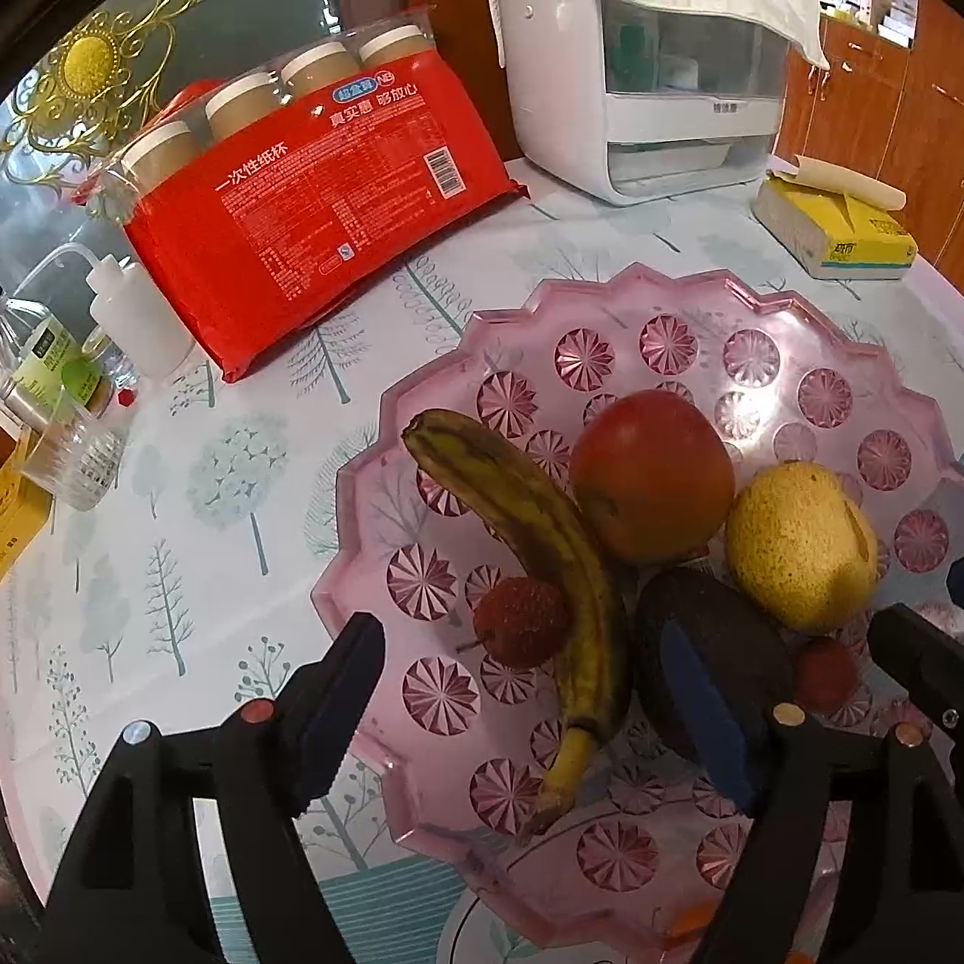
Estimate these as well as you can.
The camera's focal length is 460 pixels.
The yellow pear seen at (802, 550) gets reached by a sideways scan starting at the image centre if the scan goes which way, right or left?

right

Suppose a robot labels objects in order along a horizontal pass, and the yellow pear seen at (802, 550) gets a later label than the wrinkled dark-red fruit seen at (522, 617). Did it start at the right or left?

left

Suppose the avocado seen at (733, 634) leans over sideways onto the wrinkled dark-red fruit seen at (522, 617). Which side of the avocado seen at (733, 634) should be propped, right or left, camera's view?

left

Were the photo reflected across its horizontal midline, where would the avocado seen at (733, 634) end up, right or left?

right

